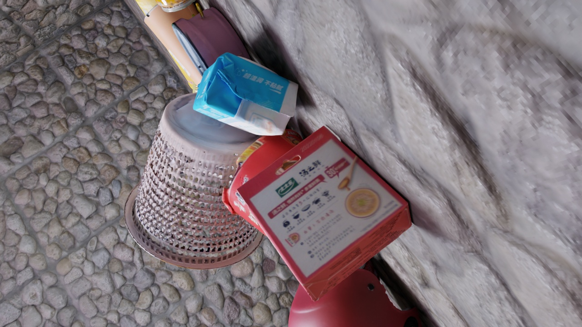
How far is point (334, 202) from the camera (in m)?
0.37
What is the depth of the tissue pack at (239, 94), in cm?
45.7
